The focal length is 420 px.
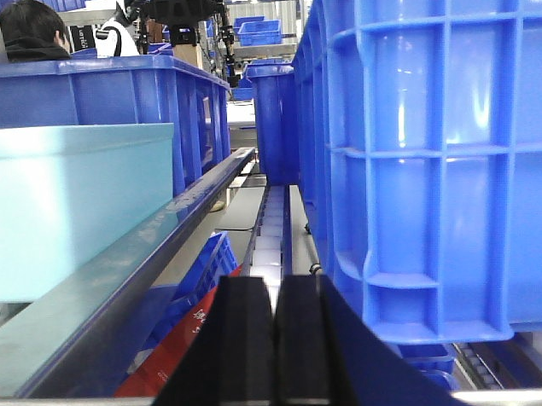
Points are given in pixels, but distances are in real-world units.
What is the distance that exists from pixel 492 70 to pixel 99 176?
0.246m

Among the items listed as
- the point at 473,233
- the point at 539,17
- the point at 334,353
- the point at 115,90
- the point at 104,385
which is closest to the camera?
the point at 334,353

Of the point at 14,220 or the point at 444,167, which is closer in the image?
the point at 444,167

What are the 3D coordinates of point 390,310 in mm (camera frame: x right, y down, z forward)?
(59, 53, 212)

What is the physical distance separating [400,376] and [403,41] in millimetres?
146

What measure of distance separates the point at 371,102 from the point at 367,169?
0.097 ft

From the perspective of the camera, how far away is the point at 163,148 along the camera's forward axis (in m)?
0.448

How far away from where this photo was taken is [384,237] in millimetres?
202

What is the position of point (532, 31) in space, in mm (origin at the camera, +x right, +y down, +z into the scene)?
(107, -70, 172)

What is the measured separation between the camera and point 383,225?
0.657 feet

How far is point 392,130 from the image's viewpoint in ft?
0.612

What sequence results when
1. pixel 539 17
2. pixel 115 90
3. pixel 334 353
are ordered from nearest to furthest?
pixel 334 353 → pixel 539 17 → pixel 115 90

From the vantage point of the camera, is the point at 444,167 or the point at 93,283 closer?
the point at 444,167

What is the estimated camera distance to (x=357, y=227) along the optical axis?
8.49 inches

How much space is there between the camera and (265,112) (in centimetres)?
59.6

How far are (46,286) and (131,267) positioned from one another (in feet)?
0.162

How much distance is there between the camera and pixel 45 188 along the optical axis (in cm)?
25.5

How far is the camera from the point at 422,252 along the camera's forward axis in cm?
20.0

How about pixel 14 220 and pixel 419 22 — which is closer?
pixel 419 22

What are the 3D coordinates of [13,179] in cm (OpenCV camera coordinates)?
(-14.8, -1.4, 24.4)

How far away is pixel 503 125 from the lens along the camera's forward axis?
0.180 meters

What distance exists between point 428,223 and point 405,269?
2.5 centimetres

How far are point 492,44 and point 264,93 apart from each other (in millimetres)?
435
